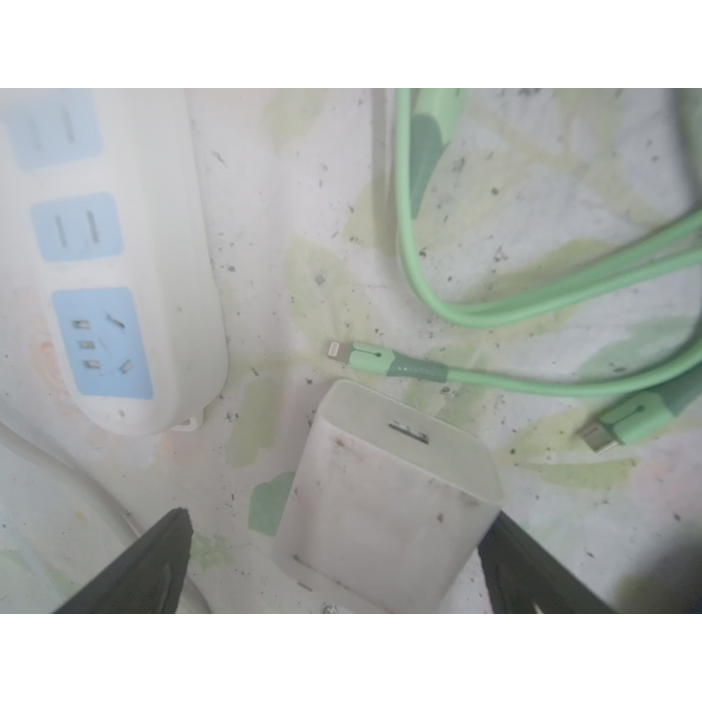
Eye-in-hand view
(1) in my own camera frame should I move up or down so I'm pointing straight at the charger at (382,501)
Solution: up
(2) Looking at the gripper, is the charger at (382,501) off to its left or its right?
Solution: right
